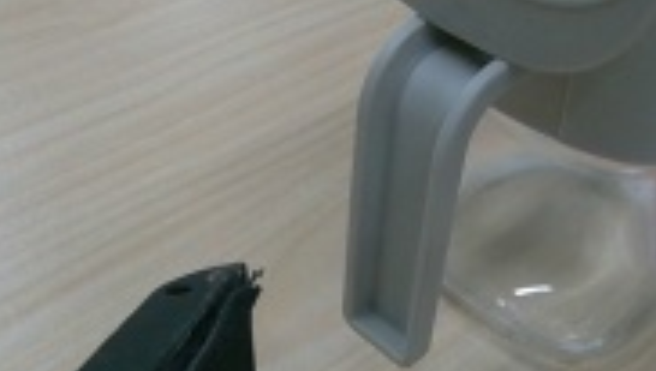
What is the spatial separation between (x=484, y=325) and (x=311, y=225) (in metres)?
0.062

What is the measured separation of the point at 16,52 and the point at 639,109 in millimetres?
243

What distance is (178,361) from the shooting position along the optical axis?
0.077 m

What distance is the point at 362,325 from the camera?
17.2 centimetres

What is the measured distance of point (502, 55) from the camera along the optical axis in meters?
0.131

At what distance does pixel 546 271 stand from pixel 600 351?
0.102 ft

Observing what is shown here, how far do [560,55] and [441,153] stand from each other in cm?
2.6

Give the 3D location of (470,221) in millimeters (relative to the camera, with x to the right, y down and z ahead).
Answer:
(44, 11, 236)

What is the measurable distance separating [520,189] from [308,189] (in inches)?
2.67

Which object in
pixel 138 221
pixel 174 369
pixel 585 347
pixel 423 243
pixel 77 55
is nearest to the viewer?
pixel 174 369

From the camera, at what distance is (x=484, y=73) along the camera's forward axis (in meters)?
0.132

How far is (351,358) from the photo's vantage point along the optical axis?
19.9 centimetres

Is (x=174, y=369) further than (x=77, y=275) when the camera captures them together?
No

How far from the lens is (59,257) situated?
0.749 ft

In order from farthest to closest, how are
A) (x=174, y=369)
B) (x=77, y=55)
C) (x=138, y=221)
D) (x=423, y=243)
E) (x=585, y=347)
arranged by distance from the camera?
(x=77, y=55) > (x=138, y=221) > (x=585, y=347) > (x=423, y=243) > (x=174, y=369)

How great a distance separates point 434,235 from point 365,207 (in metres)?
0.015

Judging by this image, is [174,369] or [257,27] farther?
[257,27]

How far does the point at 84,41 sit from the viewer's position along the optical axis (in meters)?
0.316

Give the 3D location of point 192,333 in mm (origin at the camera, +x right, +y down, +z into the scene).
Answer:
(-14, 15, 83)

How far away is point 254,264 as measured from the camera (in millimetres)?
225

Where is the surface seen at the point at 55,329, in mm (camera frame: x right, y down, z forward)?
(-68, 37, 209)

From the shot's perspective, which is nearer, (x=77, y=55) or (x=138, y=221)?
(x=138, y=221)

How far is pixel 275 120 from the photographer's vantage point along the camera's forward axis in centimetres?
27.8
